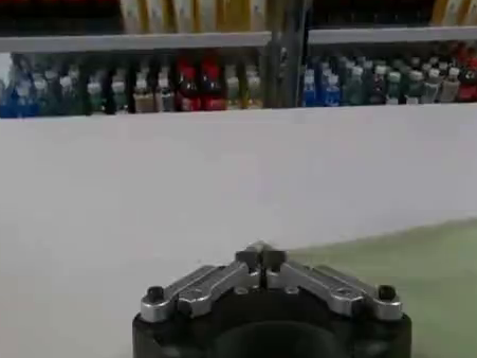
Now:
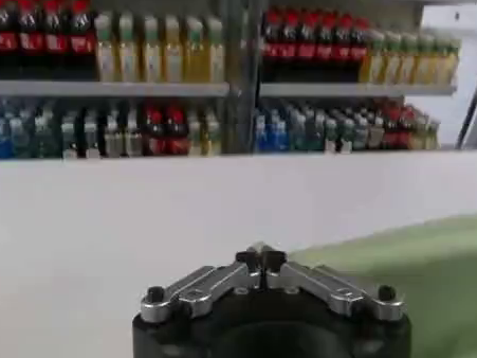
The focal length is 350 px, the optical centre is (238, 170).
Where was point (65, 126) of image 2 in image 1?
[91, 86]
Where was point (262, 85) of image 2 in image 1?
[311, 31]
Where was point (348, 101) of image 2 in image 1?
[416, 47]
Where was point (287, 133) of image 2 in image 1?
[340, 90]
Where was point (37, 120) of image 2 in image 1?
[62, 80]
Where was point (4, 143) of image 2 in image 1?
[30, 106]
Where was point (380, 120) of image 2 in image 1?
[455, 70]
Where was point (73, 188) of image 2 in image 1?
[55, 156]
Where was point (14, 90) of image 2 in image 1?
[35, 47]
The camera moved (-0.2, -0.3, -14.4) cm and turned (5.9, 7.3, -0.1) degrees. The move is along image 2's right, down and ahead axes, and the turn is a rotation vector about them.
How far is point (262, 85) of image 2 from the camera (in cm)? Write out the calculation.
Match in image 1: (311, 31)
Lens distortion: small
Without the rotation = (311, 31) rotated by (-5.9, -7.3, 0.1) degrees = (264, 73)
Parallax in y = 73 − 85 = -12 px
Pixels from centre = 73 − 170 = -97 px
Depth = (focal length × move down − pixels from centre × move ahead) ÷ parallax = (350 × (-0.3) − (-97) × (-14.4)) ÷ (-12) = (-105 − 1396.8) ÷ (-12) = -1501.8 ÷ (-12) = 125.1 cm
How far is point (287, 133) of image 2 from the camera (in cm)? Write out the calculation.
Match in image 1: (340, 90)
Lens distortion: small
Without the rotation = (340, 90) rotated by (-5.9, -7.3, 0.1) degrees = (292, 129)
Parallax in x = 292 − 287 = 5 px, too small to triangulate
Estimated depth ≈ 139.7 cm
